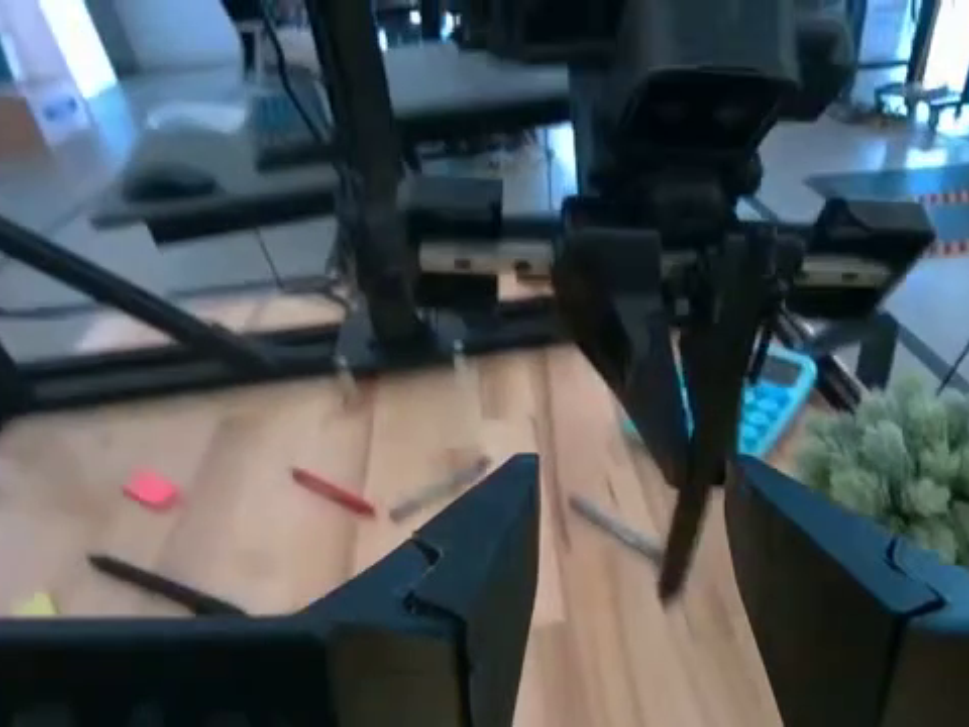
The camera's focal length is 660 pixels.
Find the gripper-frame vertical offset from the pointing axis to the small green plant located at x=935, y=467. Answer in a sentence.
The gripper's vertical error to the small green plant located at x=935, y=467, expressed in its own frame, is 9.5 centimetres down.
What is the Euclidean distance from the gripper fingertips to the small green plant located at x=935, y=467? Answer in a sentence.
From the end effector fingertips to the small green plant located at x=935, y=467 it is 25.2 centimetres.
